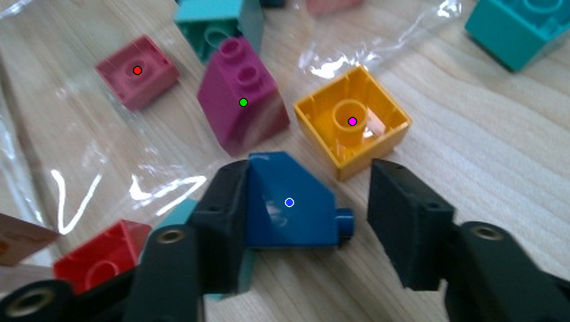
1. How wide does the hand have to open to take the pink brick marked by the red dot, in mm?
My estimate is 32mm.
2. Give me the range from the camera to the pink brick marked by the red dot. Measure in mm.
It's roughly 153mm from the lens.
